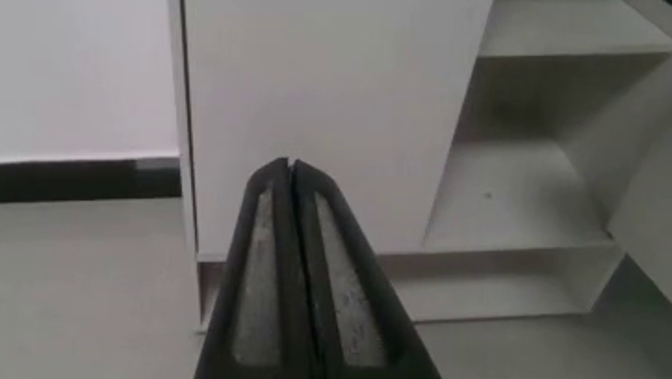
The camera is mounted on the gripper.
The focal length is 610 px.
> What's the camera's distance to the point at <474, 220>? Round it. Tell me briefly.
Measured from the camera, the point at <474, 220> is 62 centimetres away.
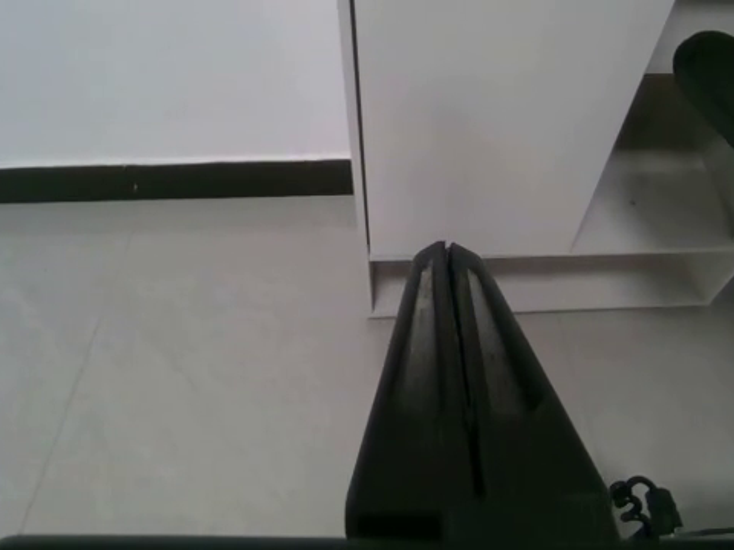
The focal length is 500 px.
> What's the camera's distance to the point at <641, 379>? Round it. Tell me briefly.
Measured from the camera, the point at <641, 379> is 55 centimetres away.
